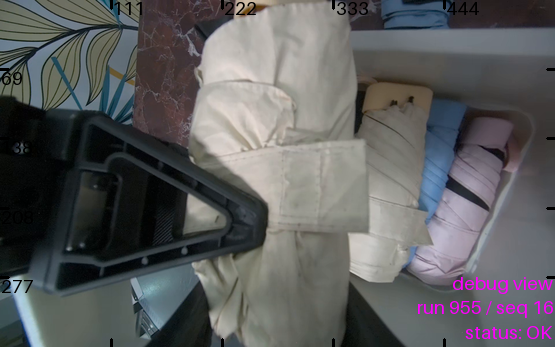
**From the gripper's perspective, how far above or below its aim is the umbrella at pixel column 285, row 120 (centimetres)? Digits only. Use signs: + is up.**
7

